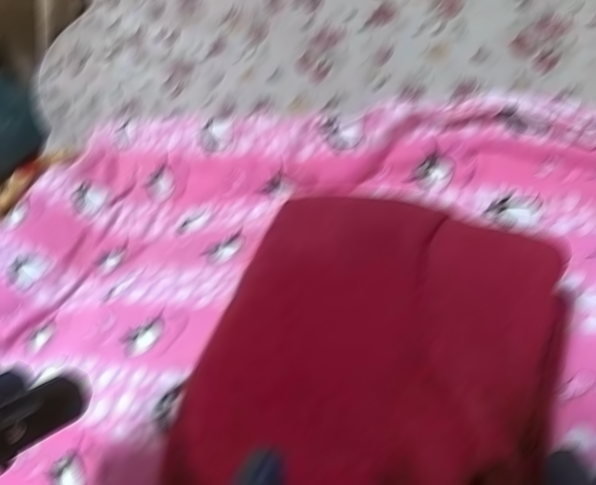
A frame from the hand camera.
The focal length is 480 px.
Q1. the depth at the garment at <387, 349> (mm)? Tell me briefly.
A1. The garment at <387, 349> sits about 202 mm away.

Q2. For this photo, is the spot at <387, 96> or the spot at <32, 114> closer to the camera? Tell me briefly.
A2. The spot at <387, 96>, it seems.

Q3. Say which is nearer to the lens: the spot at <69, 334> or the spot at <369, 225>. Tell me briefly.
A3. That's the spot at <369, 225>.

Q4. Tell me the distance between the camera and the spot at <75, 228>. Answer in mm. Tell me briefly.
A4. 615 mm, roughly.

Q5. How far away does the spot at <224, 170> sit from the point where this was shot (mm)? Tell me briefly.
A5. The spot at <224, 170> sits about 617 mm away.

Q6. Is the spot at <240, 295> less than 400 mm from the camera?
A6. yes

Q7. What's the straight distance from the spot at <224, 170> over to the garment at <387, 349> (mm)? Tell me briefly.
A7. About 458 mm apart.

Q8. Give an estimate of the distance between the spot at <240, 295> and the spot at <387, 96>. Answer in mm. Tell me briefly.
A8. 340 mm or so.

